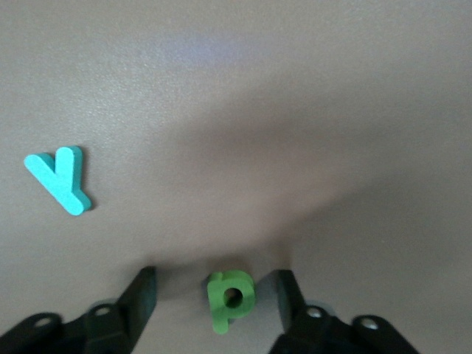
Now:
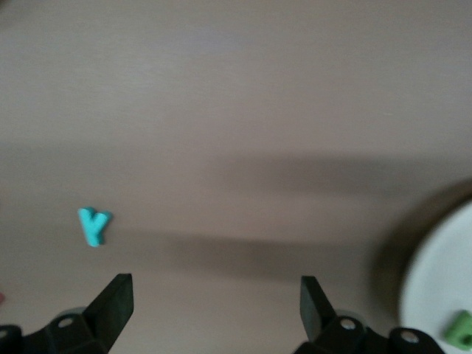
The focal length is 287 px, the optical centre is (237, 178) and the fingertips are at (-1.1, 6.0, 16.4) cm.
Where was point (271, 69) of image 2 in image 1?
out of view
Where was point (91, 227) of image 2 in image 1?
[58, 183]
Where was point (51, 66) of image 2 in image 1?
out of view
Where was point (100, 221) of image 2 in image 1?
[69, 163]
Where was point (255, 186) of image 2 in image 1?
out of view
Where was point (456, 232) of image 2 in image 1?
out of view
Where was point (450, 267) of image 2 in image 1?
out of view
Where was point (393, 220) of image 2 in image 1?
out of view
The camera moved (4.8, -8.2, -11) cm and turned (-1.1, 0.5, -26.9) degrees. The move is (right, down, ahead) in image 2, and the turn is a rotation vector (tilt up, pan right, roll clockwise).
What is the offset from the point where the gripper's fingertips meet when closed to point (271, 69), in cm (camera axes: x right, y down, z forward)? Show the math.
In image 1: out of view, so can't triangulate
Depth by eye: about 21.4 cm
Right of the camera = (x - centre x) * depth / focal length = (271 - 237) * 21.4 / 287 = 2.5 cm
Down from the camera = (y - centre y) * depth / focal length = (69 - 178) * 21.4 / 287 = -8.1 cm
From the fingertips = (right, down, depth) - fingertips = (2.5, -8.1, 21.4) - (-1.1, 6.0, 16.4) = (3.6, -14.1, 5.0) cm
Is that point where the fingertips would close? no
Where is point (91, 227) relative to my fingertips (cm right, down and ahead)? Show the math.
In image 1: (58, 183)
Lens distortion: small
With the camera's turn undone = (58, 183) rotated by (1.1, -0.5, 26.9) degrees = (73, 95)
Shift in y = 95 - 227 = -132 px
Pixels from centre = 95 - 178 = -83 px
Depth = (focal length * move down - pixels from centre * move ahead) / shift = (287 * (-8.2) - (-83) * (-11)) / (-132) = (-2353.4 - 913) / (-132) = -3266.4 / (-132) = 24.7 cm
Right of the camera: about -12.8 cm
Down from the camera: about 4.3 cm
From the fingertips = (right, down, depth) - fingertips = (-12.8, 4.3, 24.7) - (-1.1, 6.0, 16.4) = (-11.7, -1.7, 8.3) cm
Is that point where the fingertips would close? no
